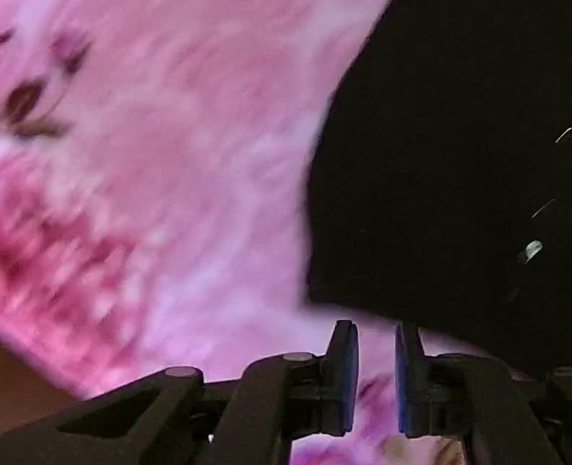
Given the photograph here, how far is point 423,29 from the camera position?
48.4cm

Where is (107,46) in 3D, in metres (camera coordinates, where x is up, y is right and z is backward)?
(0.160, -0.163, -0.437)

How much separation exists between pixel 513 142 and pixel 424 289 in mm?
171

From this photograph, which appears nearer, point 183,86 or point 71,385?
point 71,385

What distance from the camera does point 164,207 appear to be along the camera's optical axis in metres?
0.406

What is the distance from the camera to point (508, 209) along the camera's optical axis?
0.436 meters

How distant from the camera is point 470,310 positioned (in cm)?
40.6

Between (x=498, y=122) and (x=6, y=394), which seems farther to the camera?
(x=498, y=122)

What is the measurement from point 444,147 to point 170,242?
242 millimetres

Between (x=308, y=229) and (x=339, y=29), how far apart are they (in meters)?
0.204

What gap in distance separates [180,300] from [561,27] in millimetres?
493

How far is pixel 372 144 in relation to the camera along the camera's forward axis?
1.436 feet

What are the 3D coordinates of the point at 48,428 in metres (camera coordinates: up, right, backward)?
(-0.031, -0.039, -0.075)

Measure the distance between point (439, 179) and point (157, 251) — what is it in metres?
0.236

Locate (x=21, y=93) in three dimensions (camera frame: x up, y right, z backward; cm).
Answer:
(11.2, -23.1, -40.8)

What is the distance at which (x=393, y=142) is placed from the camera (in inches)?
17.30

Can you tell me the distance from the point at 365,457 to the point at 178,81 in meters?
0.338

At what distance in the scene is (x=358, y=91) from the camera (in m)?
0.453

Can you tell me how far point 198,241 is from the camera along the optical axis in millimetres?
403

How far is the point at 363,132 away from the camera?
0.440 meters
